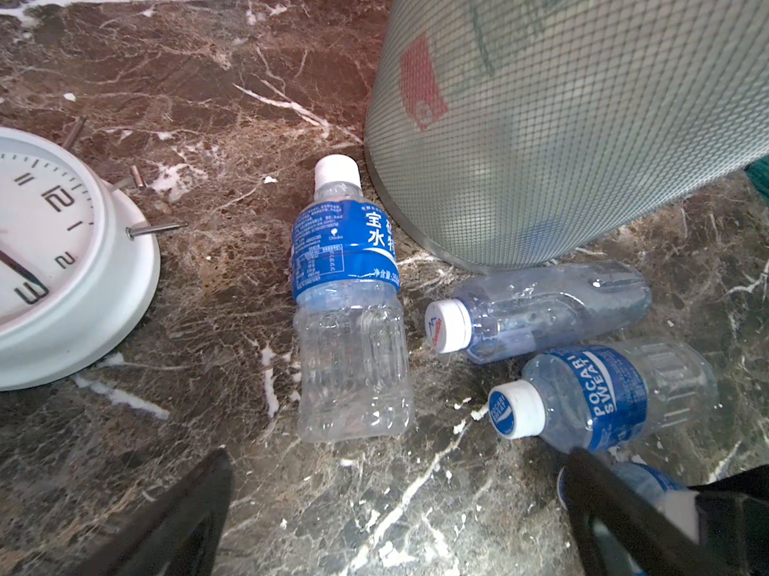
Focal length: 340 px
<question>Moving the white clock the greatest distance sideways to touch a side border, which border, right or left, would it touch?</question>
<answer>right</answer>
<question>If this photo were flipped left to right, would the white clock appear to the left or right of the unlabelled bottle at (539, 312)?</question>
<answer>right</answer>
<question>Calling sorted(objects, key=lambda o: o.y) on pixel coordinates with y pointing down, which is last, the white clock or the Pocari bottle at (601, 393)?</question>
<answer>the Pocari bottle</answer>
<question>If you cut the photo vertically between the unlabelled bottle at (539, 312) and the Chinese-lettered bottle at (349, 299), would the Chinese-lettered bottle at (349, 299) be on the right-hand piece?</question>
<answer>no</answer>
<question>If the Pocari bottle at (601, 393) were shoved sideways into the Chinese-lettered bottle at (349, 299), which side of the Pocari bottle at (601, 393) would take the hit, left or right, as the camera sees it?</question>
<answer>left</answer>
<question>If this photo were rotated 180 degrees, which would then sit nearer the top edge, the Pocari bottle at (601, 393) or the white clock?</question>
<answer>the Pocari bottle</answer>
